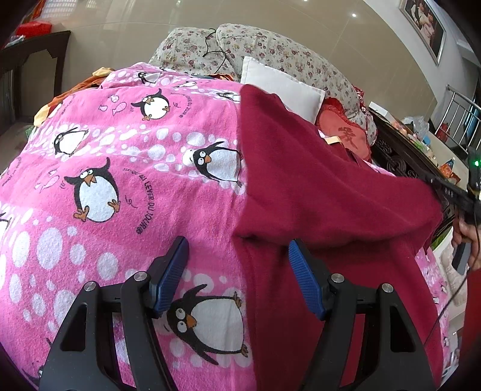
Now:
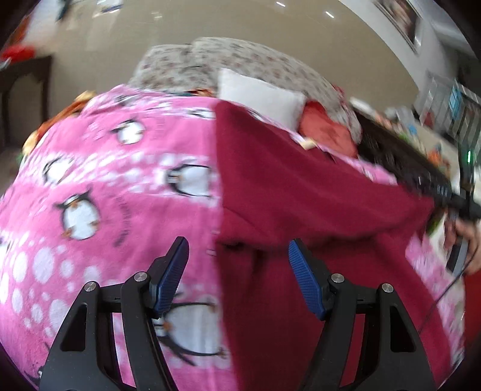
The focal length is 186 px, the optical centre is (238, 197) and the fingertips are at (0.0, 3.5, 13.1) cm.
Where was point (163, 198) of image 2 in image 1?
[190, 180]
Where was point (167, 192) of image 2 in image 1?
[194, 174]
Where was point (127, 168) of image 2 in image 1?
[151, 144]
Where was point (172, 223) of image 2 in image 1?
[199, 208]
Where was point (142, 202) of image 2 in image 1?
[167, 182]
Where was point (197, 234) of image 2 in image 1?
[225, 222]
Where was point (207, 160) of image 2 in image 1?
[237, 144]
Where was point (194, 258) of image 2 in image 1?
[219, 248]
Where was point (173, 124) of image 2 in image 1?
[202, 103]
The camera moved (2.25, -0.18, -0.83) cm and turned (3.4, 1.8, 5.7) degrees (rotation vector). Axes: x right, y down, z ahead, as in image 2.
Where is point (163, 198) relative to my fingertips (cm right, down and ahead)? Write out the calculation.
Match in image 1: (190, 180)
Lens distortion: too large to triangulate
Depth ≈ 16.1 cm
Right of the camera ≈ -6.9 cm
Down from the camera ≈ 0.1 cm
Offset = (right, down, depth) − fingertips = (-6.9, 0.1, 16.1) − (0.0, 3.5, 13.1) = (-6.9, -3.4, 3.0) cm
Would the fingertips close on that exact spot? no
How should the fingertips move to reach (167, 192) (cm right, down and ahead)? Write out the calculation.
Match in image 1: (194, 174)
Lens distortion: too large to triangulate
Depth ≈ 16.8 cm
Right of the camera ≈ -6.7 cm
Down from the camera ≈ -0.4 cm
Offset = (right, down, depth) − fingertips = (-6.7, -0.4, 16.8) − (0.0, 3.5, 13.1) = (-6.7, -3.9, 3.7) cm
Would the fingertips close on that exact spot? no
